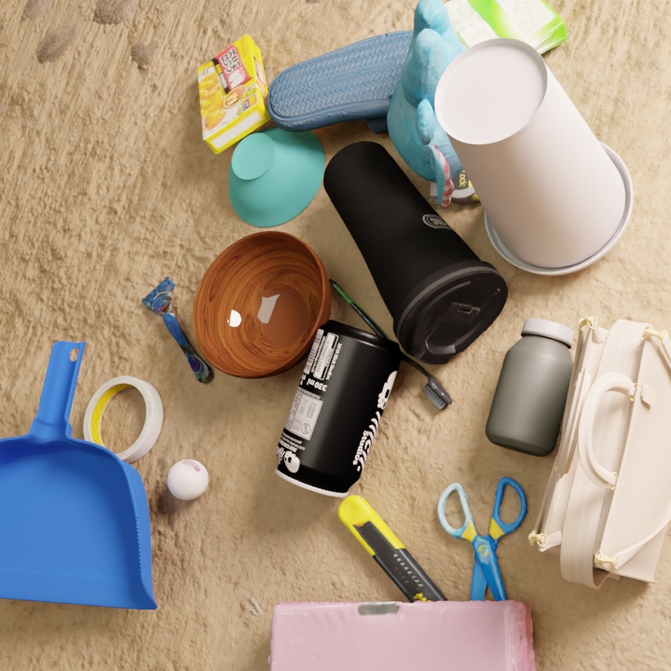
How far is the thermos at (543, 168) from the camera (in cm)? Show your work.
Edges: (483, 41), (586, 262)
Real size parallel to the image plane ≈ 19.5 cm
Size in the image = √((586 − 483)² + (262 − 41)²) = 244 px
Focal length ≈ 860 px
Distance from the camera = focal length × real size / size in the image = 860 × 19.5 / 244 = 68.7 cm
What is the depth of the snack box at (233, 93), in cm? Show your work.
Edges: (247, 34), (214, 153)
Real size parallel to the image plane ≈ 13.6 cm
Size in the image = √((247 − 214)² + (153 − 34)²) = 123 px
Distance from the camera = focal length × real size / size in the image = 860 × 13.6 / 123 = 95.1 cm
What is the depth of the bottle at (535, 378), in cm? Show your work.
Edges: (551, 321), (516, 451)
Real size parallel to the image plane ≈ 11.3 cm
Size in the image = √((551 − 516)² + (451 − 321)²) = 135 px
Distance from the camera = focal length × real size / size in the image = 860 × 11.3 / 135 = 72.0 cm
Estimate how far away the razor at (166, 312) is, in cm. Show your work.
Edges: (151, 290), (213, 378)
Real size parallel to the image plane ≈ 11.6 cm
Size in the image = √((213 − 151)² + (378 − 290)²) = 108 px
Distance from the camera = focal length × real size / size in the image = 860 × 11.6 / 108 = 92.4 cm
